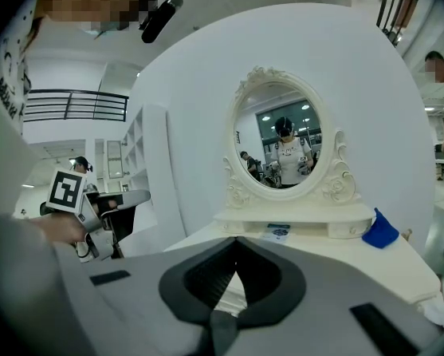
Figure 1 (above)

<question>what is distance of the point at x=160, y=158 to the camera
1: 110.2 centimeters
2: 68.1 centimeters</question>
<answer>1</answer>
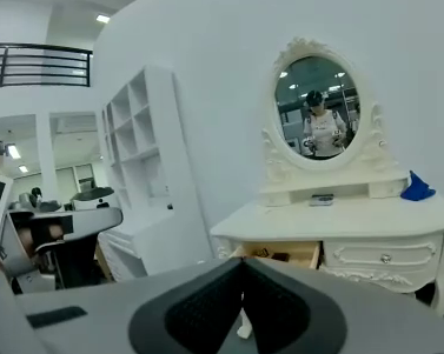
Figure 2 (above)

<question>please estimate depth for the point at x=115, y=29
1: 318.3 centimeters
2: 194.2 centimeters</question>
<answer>2</answer>
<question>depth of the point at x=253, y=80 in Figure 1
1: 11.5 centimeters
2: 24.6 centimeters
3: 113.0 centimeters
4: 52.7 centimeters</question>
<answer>4</answer>
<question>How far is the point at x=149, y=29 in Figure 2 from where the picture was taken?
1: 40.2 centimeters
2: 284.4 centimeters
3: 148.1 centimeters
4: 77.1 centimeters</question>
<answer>3</answer>
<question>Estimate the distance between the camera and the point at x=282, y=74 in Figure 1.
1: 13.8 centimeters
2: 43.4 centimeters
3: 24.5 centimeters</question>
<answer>2</answer>
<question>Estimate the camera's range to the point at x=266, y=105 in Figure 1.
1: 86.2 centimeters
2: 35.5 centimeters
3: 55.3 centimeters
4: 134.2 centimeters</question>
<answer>3</answer>
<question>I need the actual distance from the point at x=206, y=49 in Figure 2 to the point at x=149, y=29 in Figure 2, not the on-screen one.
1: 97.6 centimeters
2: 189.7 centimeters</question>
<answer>1</answer>
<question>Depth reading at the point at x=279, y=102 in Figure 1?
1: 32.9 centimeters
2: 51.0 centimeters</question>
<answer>2</answer>
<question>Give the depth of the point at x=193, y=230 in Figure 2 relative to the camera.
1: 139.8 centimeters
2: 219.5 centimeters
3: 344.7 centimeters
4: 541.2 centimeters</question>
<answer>1</answer>
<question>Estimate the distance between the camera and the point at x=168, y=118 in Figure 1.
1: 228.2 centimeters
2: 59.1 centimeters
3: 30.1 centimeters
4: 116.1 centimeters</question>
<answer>4</answer>
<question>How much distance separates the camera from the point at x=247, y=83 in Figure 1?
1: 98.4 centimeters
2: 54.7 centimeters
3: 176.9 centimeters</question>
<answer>2</answer>
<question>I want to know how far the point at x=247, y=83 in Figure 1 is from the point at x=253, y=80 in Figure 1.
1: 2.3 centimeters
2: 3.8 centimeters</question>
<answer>2</answer>
